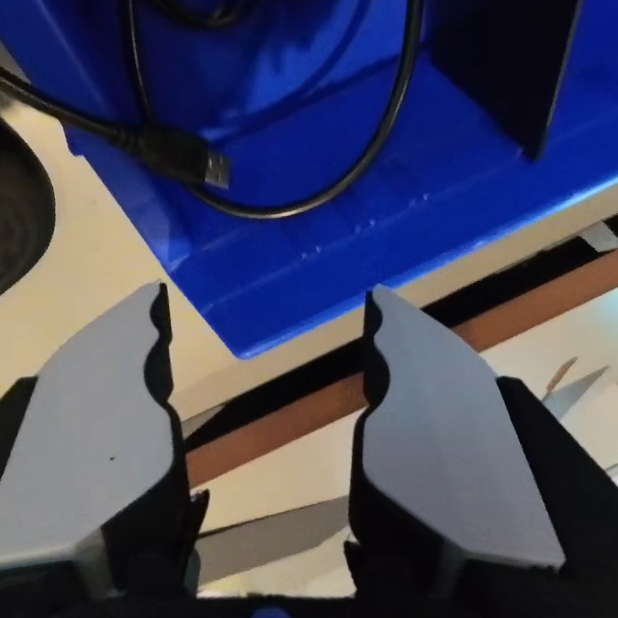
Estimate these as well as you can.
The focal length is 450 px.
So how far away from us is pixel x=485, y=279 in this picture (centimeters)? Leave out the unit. 45.5
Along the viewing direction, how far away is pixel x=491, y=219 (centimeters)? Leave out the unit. 17.6
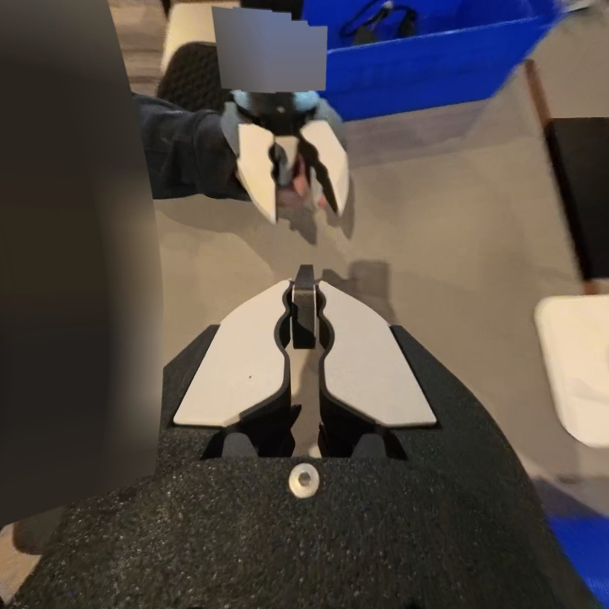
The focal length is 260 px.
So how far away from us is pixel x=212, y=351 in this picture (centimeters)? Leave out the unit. 8.3
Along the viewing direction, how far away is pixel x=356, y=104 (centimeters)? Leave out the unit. 35.8
